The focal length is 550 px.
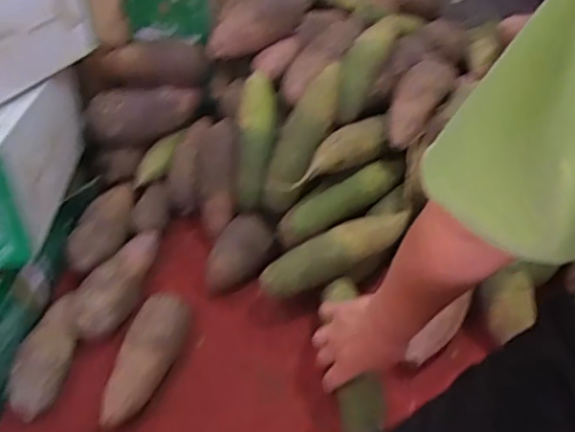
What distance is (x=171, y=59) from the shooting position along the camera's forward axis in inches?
33.90

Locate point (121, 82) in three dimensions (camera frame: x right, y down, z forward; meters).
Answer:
(-0.258, -0.208, 0.850)

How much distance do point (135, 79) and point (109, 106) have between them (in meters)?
0.07

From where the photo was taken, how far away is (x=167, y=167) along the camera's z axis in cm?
87.2

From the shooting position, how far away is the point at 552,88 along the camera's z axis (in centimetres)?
24.7

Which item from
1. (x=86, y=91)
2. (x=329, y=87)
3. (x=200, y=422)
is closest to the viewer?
(x=200, y=422)

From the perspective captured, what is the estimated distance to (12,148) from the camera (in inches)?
22.77

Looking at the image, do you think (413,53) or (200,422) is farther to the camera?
(413,53)

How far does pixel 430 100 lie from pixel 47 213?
517mm

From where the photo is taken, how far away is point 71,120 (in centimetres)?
78.8

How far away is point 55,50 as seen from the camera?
2.365 ft

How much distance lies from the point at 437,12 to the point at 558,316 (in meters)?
1.02

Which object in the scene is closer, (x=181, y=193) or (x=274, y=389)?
(x=274, y=389)

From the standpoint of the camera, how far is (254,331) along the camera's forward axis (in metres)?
0.74

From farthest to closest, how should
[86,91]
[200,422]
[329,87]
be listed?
1. [86,91]
2. [329,87]
3. [200,422]

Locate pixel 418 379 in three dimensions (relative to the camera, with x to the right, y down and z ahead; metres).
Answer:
(0.158, 0.197, 0.671)

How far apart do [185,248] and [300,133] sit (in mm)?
251

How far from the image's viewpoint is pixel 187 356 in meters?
0.71

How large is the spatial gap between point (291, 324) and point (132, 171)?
369 millimetres

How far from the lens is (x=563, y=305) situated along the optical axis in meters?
0.40

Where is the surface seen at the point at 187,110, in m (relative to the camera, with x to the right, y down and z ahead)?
(-0.162, -0.172, 0.890)

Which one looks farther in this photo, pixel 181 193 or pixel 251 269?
pixel 181 193

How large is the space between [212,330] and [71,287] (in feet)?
0.70
